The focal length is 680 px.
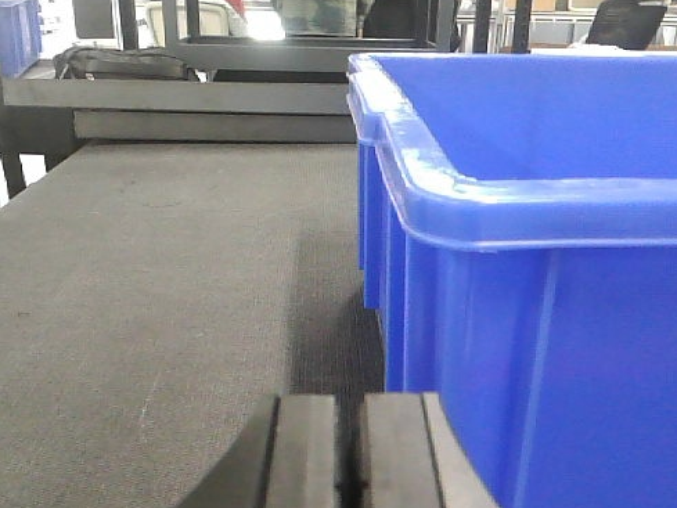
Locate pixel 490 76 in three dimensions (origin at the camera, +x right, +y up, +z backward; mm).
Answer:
(110, 128, -494)

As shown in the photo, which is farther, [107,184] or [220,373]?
[107,184]

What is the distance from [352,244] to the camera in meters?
0.619

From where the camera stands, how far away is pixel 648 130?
50.6 cm

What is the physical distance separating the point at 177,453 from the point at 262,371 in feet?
0.275

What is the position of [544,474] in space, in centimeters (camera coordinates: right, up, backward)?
(7.0, -7.5, -23.6)

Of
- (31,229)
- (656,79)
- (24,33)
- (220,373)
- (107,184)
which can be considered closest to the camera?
(220,373)

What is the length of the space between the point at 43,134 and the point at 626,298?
90.0 centimetres

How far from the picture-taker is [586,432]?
0.230 m

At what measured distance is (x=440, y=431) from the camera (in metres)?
0.093

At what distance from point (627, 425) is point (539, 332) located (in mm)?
51

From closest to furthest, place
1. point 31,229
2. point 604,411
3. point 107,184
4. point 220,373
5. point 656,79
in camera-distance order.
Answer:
point 604,411 < point 220,373 < point 656,79 < point 31,229 < point 107,184

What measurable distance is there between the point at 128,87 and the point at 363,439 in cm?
91.8

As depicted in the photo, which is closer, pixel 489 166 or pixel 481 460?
pixel 481 460

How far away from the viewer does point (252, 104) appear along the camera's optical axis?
0.950m

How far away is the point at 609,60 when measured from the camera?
495 mm

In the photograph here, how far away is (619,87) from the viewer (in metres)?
0.496

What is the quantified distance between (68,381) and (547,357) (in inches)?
11.72

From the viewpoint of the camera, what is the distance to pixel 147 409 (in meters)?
0.380

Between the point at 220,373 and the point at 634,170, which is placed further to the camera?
the point at 634,170

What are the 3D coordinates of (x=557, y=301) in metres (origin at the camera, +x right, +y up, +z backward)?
(0.065, -0.014, -0.205)

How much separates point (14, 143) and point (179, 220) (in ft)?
1.618

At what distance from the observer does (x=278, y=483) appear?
8.3 cm
